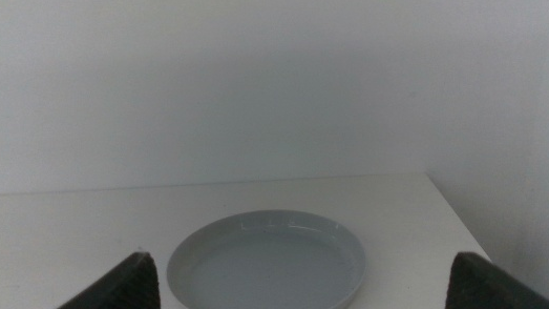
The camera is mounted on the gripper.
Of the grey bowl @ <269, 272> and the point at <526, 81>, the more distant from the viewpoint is the point at <526, 81>.
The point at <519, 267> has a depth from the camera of 0.690 meters.
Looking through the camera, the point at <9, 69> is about 0.610 meters away.
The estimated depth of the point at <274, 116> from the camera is 0.636 meters.
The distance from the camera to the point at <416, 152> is 0.659 meters.
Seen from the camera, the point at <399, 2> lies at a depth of 0.586 meters.
